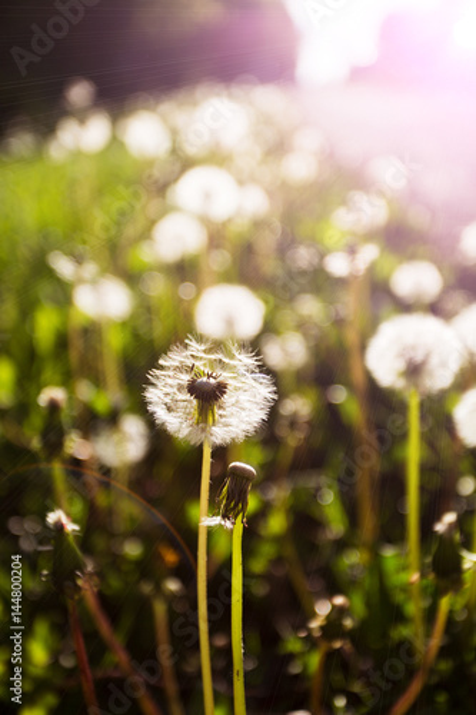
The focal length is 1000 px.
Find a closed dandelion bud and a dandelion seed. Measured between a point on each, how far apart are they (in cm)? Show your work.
Closed dandelion bud: at (65, 555), depth: about 38.0 cm
Dandelion seed: at (209, 393), depth: about 35.2 cm
Difference across the image: about 8.3 cm
Depth difference = 38.0 - 35.2 = 2.8 cm
Distance = sqrt(difference across the image^2 + depth difference^2) = sqrt(8.3^2 + 2.8^2) = 8.8 cm
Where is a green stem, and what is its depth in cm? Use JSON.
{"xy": [415, 511], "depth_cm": 46.0}
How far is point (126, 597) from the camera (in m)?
0.54
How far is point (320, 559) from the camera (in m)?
0.60
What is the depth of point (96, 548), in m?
0.59
